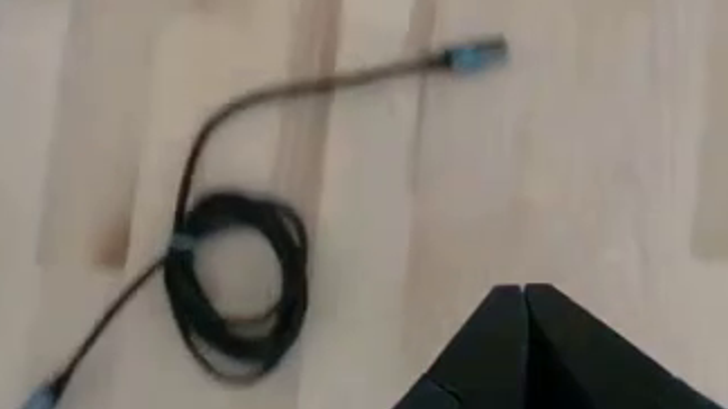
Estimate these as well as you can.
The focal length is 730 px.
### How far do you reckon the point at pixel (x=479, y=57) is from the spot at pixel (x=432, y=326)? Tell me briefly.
approx 13.6 centimeters

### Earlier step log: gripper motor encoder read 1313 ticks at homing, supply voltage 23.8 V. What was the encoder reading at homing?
The gripper motor encoder read 1313 ticks at homing.

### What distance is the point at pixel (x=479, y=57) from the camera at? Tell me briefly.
I'd estimate 35.7 centimeters.

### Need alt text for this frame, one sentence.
A blurry view of a dark coiled cable with blue ends on a light wood surface, with black gripper fingers at the bottom edge.

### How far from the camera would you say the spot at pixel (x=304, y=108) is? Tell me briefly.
37.6 centimeters.

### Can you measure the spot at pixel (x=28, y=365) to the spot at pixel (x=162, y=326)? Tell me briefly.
About 7.2 centimeters, straight-line.

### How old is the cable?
I can't tell the cable's age from a photo.

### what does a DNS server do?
It translates domain names into IP addresses so computers can find each other on a network.

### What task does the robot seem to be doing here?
Probably picking up or handling a cable

